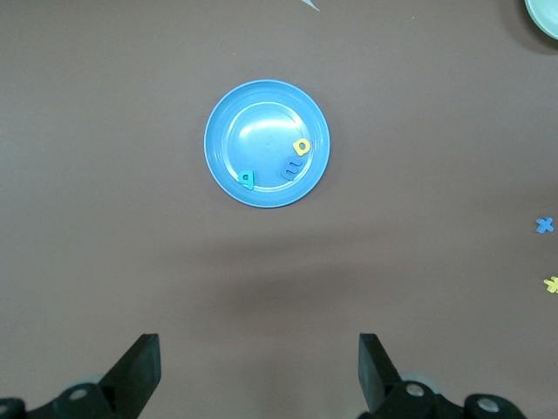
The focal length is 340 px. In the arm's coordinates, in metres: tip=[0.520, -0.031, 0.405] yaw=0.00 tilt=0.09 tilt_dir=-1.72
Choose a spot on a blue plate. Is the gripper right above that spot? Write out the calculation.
Blue plate: at (261, 96)
Where the gripper would land: (278, 208)
Error right in the picture ~ -0.024 m
Error up in the picture ~ 0.176 m
Picture right, in the arm's axes = (cos(yaw), sin(yaw)) = (cos(0.00), sin(0.00)) = (1.000, 0.000)
Picture up, in the arm's axes = (-sin(yaw), cos(yaw)) = (0.000, 1.000)
Move = error right * picture right + error up * picture up = -0.024 * (1.000, 0.000) + 0.176 * (0.000, 1.000) = (-0.024, 0.176) m
Goal = tip + move = (0.520, -0.031) + (-0.024, 0.176) = (0.496, 0.145) m
Distance to move = sqrt((-0.024)**2 + 0.176**2) = 0.178 m
Lined up (within 0.02 m)? 0.178 >= 0.02, so no
